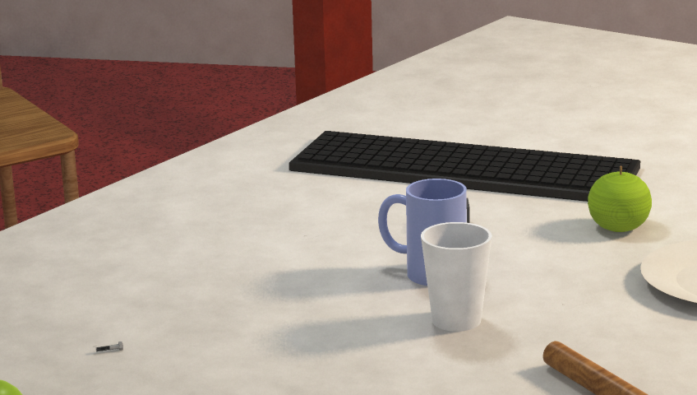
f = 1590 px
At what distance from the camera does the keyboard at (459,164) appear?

about 203 cm

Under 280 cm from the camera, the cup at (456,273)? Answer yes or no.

yes

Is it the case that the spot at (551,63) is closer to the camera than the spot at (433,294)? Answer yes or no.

no

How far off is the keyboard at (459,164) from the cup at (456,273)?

about 46 cm

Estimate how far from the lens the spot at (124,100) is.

about 475 cm

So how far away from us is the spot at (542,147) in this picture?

about 214 cm

